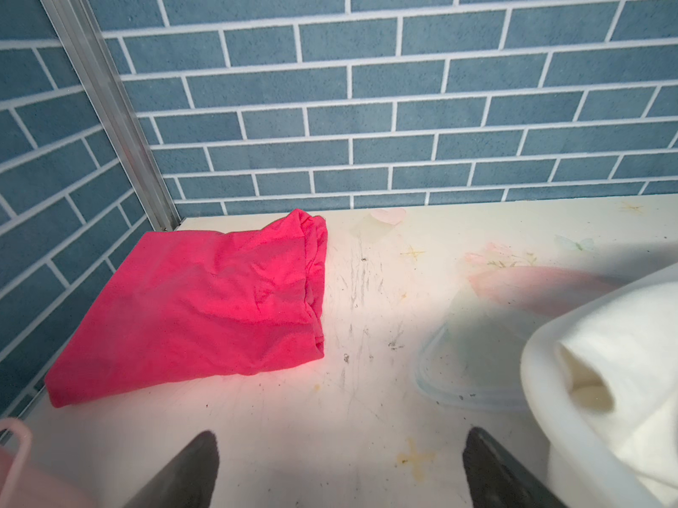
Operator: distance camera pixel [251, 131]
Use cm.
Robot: Approx. 42.6 cm
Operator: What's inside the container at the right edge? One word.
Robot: Fabric
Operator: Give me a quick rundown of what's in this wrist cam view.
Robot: A folded hot pink cloth lies on a worn white surface with faded prints, in front of blue brick-pattern walls with white grout lines. A white container with white fabric in it is at the right, and part of a pink object shows at the lower left. Two dark gripper fingers poke in at the bottom edge.
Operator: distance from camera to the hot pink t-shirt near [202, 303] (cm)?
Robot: Approx. 24.8 cm
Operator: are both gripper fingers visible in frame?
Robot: Yes, both are.
